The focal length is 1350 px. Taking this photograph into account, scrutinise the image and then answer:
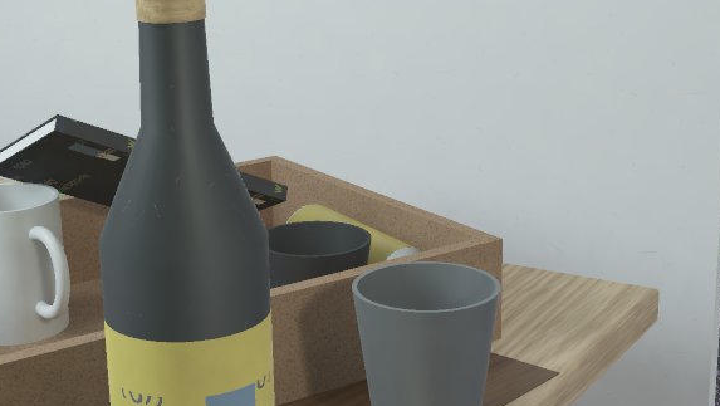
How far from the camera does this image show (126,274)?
57.3 centimetres

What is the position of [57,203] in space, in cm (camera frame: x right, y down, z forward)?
(-21.9, 0.0, 96.6)

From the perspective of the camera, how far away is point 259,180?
3.211 feet

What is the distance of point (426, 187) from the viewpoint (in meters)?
1.293

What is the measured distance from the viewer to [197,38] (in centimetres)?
56.7

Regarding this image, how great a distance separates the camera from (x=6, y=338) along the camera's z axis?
956mm

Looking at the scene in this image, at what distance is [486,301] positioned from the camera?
76.9cm

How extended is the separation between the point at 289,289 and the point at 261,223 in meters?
0.258

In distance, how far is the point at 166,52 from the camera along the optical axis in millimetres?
562

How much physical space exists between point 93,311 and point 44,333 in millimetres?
61

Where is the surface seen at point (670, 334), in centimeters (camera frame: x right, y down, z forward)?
(27.3, 11.6, 120.5)

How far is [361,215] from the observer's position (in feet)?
3.495

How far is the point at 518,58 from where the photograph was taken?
1211 mm

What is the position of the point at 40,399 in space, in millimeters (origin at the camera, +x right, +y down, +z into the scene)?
(-183, 112, 763)
